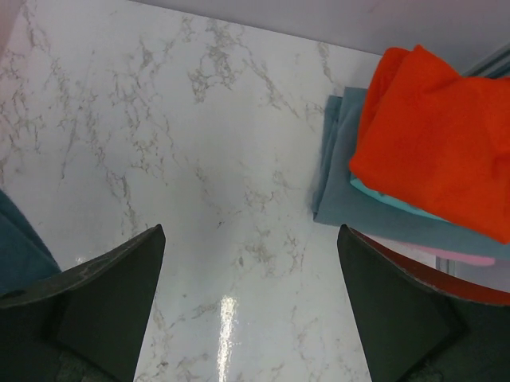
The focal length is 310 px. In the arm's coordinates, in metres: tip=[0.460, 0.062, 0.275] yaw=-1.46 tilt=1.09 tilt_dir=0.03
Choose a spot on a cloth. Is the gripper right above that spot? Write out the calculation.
Cloth: at (433, 151)
Going straight down, the gripper lands at: (221, 252)
Gap right in the image ≈ 0.223 m
Gap up in the image ≈ 0.104 m
Image right, in the arm's axes = (cos(yaw), sin(yaw)) = (cos(-1.46), sin(-1.46)) = (0.111, -0.994)
Image up, in the arm's axes = (-sin(yaw), cos(yaw)) = (0.994, 0.111)
Move = gap right × image right + gap up × image up = 0.223 × (0.111, -0.994) + 0.104 × (0.994, 0.111) = (0.128, -0.210) m
New position = tip + move = (0.460, 0.062) + (0.128, -0.210) = (0.588, -0.148) m
Length of the move = √(0.128² + (-0.210)²) = 0.246 m
Lined up (within 0.02 m)? 0.246 ≥ 0.02, so no
